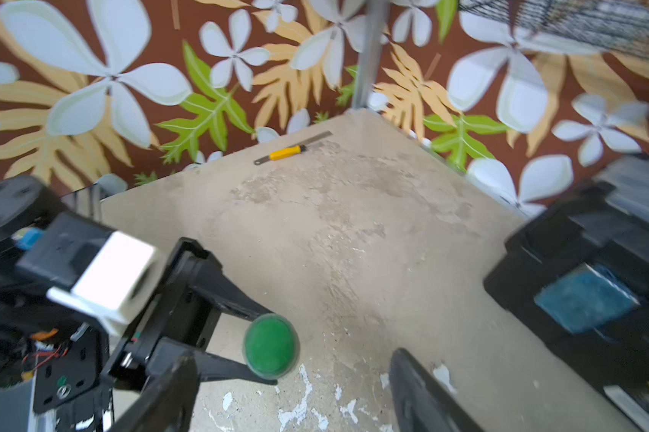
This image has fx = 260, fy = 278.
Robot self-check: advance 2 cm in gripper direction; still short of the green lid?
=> Yes.
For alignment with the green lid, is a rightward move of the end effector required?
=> No.
